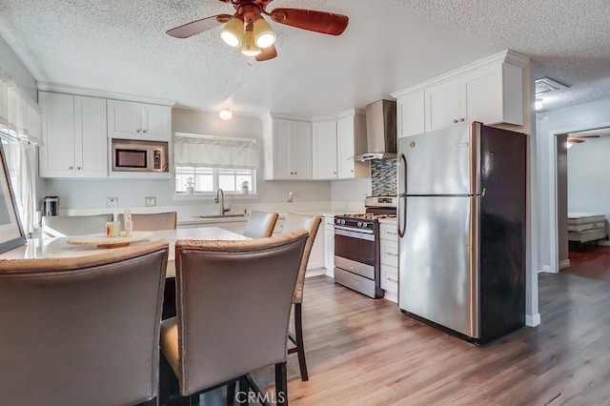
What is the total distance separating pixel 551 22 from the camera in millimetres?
2061

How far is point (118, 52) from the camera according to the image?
242 cm

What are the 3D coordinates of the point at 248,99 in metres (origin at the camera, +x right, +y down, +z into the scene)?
(-0.67, -1.22, 3.72)

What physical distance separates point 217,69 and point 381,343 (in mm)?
2636

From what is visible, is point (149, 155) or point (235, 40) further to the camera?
point (149, 155)

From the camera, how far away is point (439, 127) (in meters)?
3.08

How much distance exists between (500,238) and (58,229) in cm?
336

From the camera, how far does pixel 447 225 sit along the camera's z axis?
248cm

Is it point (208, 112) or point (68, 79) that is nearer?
point (68, 79)

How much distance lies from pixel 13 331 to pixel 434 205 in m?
2.54

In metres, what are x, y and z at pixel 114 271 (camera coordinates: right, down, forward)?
(-0.51, 0.18, 0.84)

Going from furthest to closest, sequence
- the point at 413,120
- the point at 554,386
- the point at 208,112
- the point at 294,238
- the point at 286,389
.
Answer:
the point at 208,112
the point at 413,120
the point at 554,386
the point at 286,389
the point at 294,238

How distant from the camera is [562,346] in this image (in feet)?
7.59

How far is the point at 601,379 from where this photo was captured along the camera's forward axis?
190cm

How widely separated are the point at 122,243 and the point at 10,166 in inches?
71.7

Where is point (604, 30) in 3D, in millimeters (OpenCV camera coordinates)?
(2054, -1179, 2160)

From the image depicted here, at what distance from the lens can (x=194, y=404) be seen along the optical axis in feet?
5.40

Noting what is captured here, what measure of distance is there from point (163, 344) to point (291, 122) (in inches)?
145

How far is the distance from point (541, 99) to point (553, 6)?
228cm

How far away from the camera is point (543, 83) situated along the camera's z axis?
3197 mm

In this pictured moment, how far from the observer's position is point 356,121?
4211 mm

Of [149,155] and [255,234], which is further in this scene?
[149,155]

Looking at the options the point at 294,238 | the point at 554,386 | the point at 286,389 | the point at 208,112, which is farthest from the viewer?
the point at 208,112
